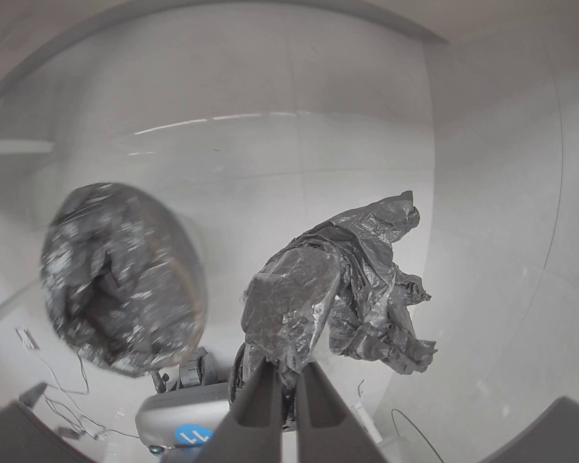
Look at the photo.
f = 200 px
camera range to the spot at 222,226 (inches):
17
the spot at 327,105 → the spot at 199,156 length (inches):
12
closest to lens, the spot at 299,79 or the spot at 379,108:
spot at 299,79
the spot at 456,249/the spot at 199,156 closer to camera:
spot at 199,156
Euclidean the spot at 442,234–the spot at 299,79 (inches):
25
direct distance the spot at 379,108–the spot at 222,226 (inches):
20
